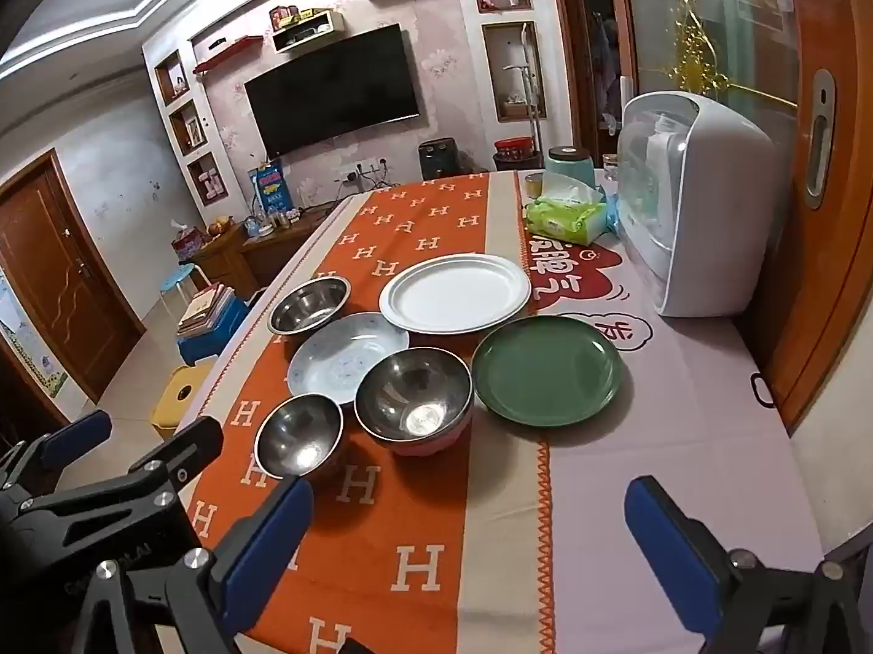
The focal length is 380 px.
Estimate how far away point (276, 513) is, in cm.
8.8
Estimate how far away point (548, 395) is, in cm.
41.5
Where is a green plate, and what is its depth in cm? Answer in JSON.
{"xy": [548, 369], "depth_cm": 44.1}
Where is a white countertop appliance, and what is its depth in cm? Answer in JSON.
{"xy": [695, 203], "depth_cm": 33.1}
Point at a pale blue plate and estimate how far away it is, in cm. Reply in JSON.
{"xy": [339, 357], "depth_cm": 51.8}
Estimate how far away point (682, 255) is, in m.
0.381
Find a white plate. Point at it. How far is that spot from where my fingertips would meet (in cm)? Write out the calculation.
Where the fingertips would meet: at (472, 472), depth ≈ 12.9 cm
White plate: at (456, 292), depth ≈ 58.3 cm
Forward = object depth - fingertip depth = 58.3 - 12.9 = 45.4 cm
Right of the fingertips ≈ -2.3 cm
Down from the fingertips ≈ -15.6 cm
Straight-line distance = √(forward² + right² + down²) = √(45.4² + (-2.3)² + (-15.6)²) = 48.1 cm
